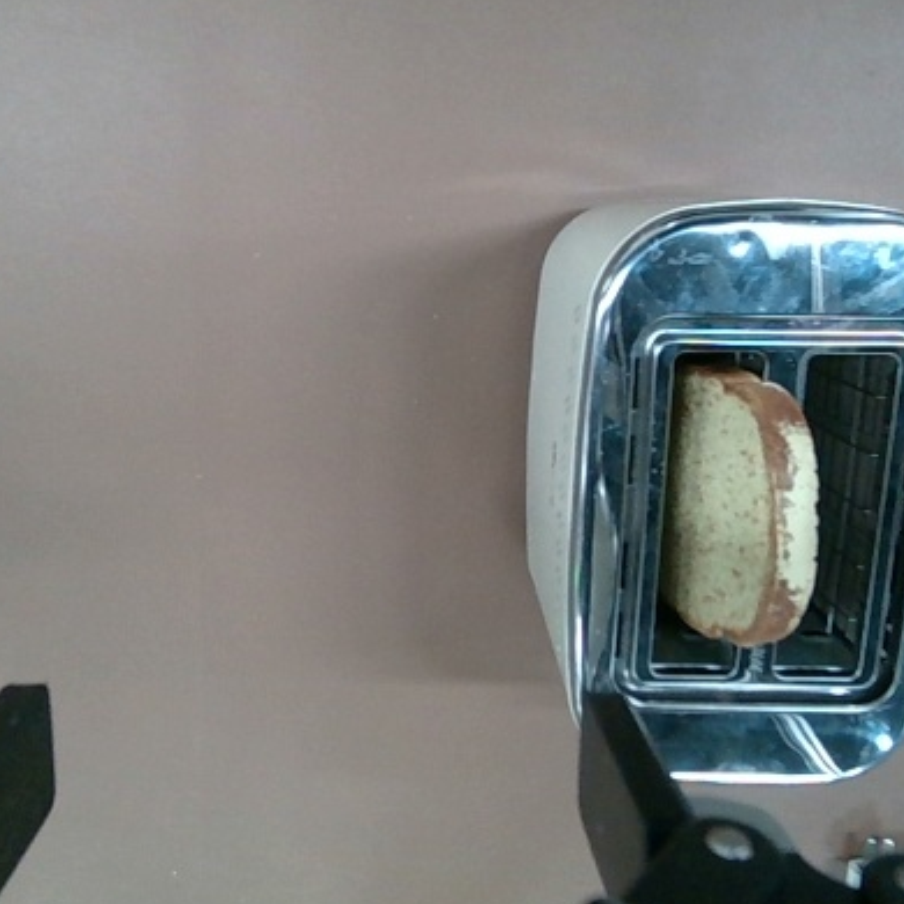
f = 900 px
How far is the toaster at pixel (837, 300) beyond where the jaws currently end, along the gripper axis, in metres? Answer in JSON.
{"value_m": 0.186}
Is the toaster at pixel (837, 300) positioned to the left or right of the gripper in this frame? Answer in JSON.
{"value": "right"}
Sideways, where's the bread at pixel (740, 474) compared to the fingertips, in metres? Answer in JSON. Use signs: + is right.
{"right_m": 0.146}
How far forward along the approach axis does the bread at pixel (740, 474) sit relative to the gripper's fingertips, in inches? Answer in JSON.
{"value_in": 6.8}
